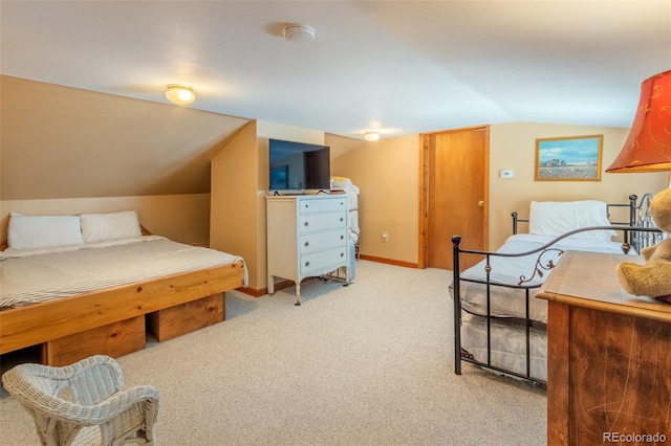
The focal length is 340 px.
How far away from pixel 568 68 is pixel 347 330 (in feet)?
7.88

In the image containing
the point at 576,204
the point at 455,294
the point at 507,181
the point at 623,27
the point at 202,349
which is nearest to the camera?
the point at 623,27

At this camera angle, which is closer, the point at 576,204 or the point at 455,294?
the point at 455,294

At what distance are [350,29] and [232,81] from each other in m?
1.12

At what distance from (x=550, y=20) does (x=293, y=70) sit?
1.42m

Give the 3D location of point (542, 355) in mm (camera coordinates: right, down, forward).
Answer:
(1192, 764, 1958)

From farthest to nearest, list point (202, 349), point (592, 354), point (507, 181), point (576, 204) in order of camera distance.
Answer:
point (507, 181) → point (576, 204) → point (202, 349) → point (592, 354)

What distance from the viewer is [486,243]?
4406 mm

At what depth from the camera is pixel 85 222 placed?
374 centimetres

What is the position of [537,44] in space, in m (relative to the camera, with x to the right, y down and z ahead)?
(0.98, -0.87, 1.65)

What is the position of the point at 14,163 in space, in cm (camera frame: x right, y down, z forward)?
(-289, -53, 305)

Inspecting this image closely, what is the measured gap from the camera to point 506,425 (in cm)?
174

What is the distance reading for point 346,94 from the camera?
2777 millimetres

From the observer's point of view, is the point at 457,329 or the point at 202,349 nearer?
the point at 457,329

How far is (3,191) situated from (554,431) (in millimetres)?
4564

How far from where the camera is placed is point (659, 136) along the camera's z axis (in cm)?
96

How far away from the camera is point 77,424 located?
0.93 m

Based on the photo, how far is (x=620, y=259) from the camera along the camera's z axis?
145 centimetres

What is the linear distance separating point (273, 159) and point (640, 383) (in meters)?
3.43

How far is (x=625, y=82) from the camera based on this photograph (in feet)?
6.71

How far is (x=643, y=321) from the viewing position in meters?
0.90

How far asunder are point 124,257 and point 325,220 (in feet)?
6.56

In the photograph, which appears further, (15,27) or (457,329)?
(457,329)
